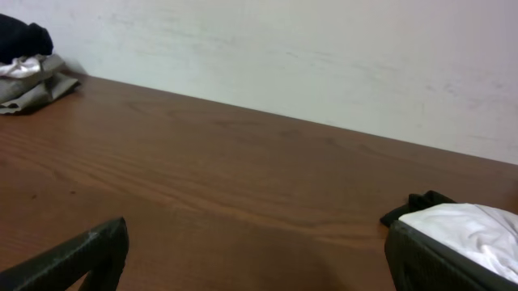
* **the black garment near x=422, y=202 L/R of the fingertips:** Right
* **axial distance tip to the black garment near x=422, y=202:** 0.232 m
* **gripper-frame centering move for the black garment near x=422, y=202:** Right 0.233 m, down 0.158 m
